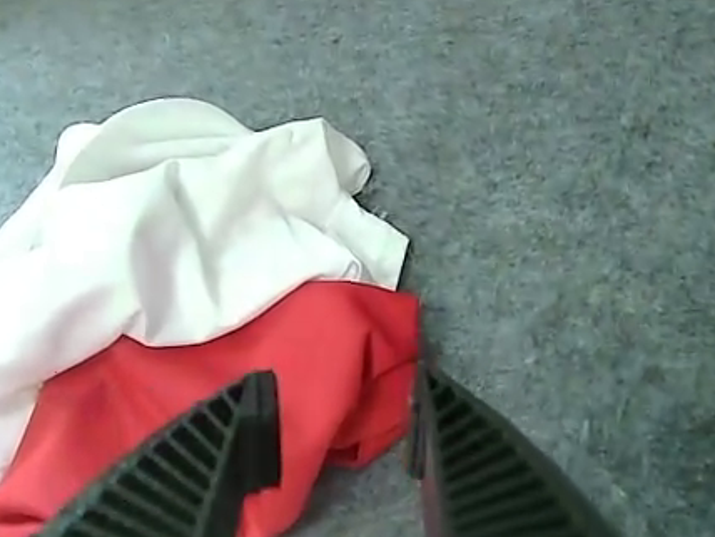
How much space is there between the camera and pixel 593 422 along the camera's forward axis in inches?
11.77

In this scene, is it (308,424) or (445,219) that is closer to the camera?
(308,424)

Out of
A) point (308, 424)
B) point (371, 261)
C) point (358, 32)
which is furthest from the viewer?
point (358, 32)

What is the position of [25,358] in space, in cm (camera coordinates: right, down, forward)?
(-13.4, 3.6, 29.9)

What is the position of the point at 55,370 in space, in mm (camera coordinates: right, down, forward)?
(-126, 42, 309)

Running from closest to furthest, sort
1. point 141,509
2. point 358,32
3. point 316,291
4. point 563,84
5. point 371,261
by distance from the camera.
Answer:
point 141,509 → point 316,291 → point 371,261 → point 563,84 → point 358,32

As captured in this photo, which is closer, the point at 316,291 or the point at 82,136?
the point at 316,291

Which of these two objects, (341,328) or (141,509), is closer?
(141,509)

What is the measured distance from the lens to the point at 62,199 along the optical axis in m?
0.334

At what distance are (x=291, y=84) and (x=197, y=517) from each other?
371 millimetres

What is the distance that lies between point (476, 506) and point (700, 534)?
211 millimetres

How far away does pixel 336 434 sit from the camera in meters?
0.278

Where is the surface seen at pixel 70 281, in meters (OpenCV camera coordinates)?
(-0.115, 0.005, 0.299)

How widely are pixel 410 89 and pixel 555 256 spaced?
133 millimetres

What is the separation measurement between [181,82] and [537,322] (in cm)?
26.8

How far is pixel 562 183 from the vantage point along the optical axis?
36.0 cm

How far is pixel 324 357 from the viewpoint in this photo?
0.949 feet

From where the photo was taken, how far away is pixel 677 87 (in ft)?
1.229

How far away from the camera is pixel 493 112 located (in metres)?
0.393

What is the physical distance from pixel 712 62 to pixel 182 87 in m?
0.292

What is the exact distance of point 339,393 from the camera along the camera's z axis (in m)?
0.280

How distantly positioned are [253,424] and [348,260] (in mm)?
202

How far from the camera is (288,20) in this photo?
0.469 m
